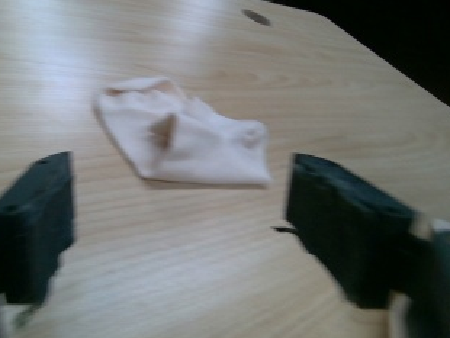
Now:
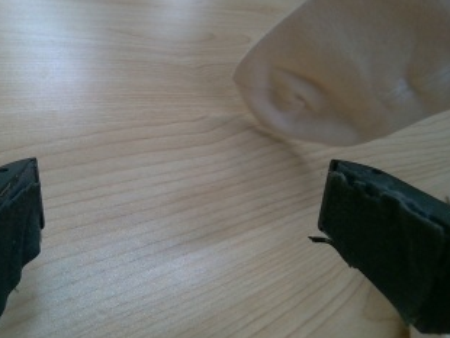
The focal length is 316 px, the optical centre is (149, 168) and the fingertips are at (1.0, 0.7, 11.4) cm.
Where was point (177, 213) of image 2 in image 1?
[192, 223]
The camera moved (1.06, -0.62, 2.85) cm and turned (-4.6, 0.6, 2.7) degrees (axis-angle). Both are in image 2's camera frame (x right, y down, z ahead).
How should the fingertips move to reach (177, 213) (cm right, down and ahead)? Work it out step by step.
Match in image 1: (192, 223)
Lens distortion: small
Without the rotation = (192, 223) rotated by (4.6, -0.6, -2.7) degrees = (190, 195)
Parallax in y = 195 - 213 = -18 px
Pixels from centre = 195 - 168 = 27 px
Depth = (focal length * move down - pixels from centre * move ahead) / parallax = (316 * (-0.62) - 27 * 2.85) / (-18) = (-195.92 - 76.95) / (-18) = -272.87 / (-18) = 15.2 cm
Right of the camera = (x - centre x) * depth / focal length = (177 - 149) * 15.2 / 316 = 1.3 cm
Down from the camera = (y - centre y) * depth / focal length = (213 - 168) * 15.2 / 316 = 2.2 cm
Offset = (right, down, depth) - fingertips = (1.3, 2.2, 15.2) - (1.0, 0.7, 11.4) = (0.3, 1.5, 3.8) cm
Between the fingers? no
